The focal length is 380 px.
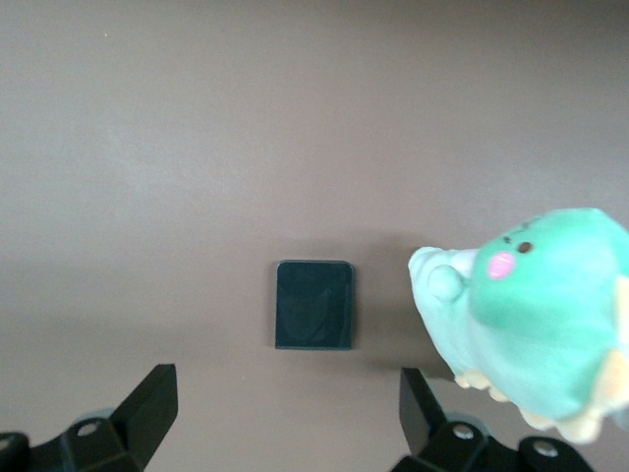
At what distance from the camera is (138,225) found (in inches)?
14.37

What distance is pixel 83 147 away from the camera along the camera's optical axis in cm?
36.3

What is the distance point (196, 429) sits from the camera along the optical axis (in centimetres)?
37.0

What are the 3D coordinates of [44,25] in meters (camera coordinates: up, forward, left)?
(0.203, 0.360, 0.260)

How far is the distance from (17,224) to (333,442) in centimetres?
37.3

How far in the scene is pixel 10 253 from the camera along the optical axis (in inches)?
14.27

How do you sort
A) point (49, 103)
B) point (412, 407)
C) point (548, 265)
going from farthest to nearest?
point (49, 103) → point (548, 265) → point (412, 407)

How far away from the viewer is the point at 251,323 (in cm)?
37.0

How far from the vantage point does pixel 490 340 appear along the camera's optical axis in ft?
0.755

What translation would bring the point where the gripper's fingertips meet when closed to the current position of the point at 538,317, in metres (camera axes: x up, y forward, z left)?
(0.017, 0.041, -0.131)

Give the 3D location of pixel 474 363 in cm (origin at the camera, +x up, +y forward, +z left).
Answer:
(-8.8, 26.5, -11.0)

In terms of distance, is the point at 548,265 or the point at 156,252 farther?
the point at 156,252

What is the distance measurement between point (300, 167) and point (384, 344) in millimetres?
192

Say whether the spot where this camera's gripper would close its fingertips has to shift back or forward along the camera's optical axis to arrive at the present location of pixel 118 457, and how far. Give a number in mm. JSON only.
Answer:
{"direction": "back", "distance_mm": 72}

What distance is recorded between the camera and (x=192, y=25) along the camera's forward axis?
1.192 ft

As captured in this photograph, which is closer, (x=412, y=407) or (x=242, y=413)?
(x=412, y=407)

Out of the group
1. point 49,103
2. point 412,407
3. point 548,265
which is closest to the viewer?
point 412,407

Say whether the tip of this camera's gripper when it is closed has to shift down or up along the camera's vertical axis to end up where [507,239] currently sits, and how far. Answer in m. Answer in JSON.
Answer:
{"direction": "up", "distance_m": 0.059}

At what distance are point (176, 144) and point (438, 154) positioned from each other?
10.01 inches

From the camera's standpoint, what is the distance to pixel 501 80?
371mm

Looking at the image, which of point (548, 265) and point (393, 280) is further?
point (393, 280)

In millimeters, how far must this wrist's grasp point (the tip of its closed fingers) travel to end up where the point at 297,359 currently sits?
217

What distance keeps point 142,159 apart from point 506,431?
447 millimetres

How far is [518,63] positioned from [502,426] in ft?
1.182

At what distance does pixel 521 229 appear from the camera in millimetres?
233

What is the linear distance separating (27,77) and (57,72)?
1.14 inches

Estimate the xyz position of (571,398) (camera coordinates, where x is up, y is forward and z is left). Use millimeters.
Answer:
(-86, 201, -136)
